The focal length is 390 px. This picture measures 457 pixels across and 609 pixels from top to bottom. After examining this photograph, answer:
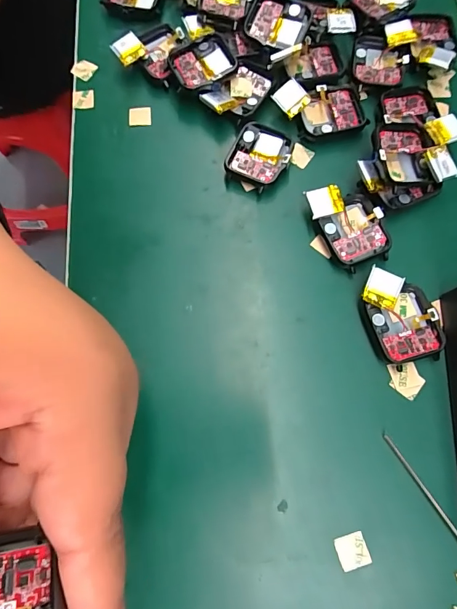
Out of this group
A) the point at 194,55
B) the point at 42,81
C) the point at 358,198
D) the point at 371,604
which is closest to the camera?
the point at 371,604

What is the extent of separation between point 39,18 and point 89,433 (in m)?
0.50

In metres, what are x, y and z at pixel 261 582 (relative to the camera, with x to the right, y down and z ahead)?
(0.017, 0.140, 0.196)

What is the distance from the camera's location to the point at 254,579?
0.20m

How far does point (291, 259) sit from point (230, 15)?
184 millimetres

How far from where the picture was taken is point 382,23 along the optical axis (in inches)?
10.95

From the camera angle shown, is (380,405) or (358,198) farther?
(358,198)

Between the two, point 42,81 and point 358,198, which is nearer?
point 358,198

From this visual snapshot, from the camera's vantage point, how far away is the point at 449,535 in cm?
19.9

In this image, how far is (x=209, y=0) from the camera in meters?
0.28

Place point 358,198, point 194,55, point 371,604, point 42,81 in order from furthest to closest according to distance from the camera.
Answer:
point 42,81
point 194,55
point 358,198
point 371,604

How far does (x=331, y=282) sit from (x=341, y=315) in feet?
0.07

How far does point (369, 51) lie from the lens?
28.2 centimetres

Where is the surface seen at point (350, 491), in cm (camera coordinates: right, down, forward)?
(6.4, 9.9, 20.6)

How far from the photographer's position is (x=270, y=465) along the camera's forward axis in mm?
211

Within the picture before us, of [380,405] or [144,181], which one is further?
[144,181]

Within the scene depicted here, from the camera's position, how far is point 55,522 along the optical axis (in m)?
0.10

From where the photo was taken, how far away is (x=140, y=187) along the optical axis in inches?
10.29

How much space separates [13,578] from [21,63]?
1.706 feet

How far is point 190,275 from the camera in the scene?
24.3 cm

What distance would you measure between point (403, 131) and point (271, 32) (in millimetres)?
118

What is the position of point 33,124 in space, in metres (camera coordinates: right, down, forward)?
(-0.341, -0.315, 0.680)

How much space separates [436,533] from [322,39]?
322 mm
